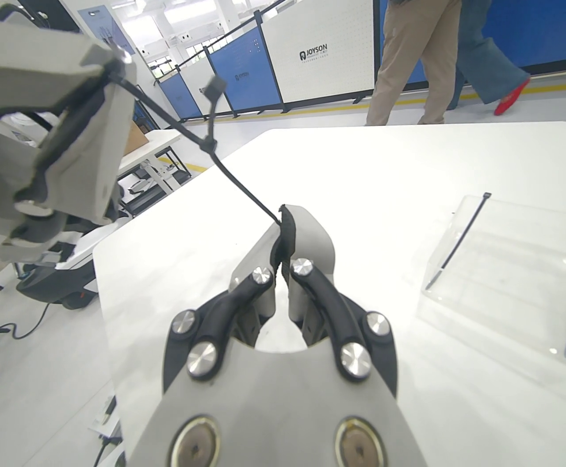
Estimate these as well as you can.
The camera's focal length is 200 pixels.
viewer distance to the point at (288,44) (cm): 222
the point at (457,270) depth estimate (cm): 18
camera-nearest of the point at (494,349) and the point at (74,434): point at (494,349)
